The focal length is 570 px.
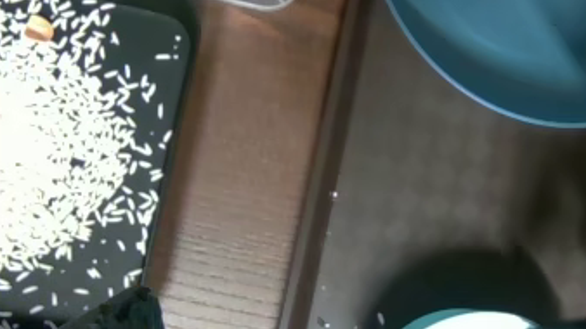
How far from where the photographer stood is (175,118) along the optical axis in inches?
11.71

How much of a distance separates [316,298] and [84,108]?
5.91 inches

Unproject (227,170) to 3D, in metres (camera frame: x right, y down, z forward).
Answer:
(-0.032, 0.003, 0.301)

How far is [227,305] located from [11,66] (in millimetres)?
157

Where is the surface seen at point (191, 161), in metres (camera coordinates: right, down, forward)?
(-0.050, -0.002, 0.301)

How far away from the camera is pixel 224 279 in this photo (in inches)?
11.93

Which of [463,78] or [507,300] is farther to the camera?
[507,300]

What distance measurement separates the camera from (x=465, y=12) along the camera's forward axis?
0.975 feet

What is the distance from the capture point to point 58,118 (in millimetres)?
295

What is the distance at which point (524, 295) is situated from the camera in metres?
0.30

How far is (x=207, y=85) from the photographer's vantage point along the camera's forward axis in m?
0.30

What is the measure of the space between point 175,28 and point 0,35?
80 mm

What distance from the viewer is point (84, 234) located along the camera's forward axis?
0.972 feet

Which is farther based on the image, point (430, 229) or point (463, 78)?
point (430, 229)

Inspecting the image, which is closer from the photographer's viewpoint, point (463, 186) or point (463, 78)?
point (463, 78)

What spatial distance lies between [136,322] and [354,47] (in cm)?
22.3

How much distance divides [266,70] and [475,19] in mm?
119

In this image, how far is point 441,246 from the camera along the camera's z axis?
30.3 cm

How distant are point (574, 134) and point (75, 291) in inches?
10.79

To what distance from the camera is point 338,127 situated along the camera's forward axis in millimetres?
300

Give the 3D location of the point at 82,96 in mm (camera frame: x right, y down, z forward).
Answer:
(-101, -34, 295)
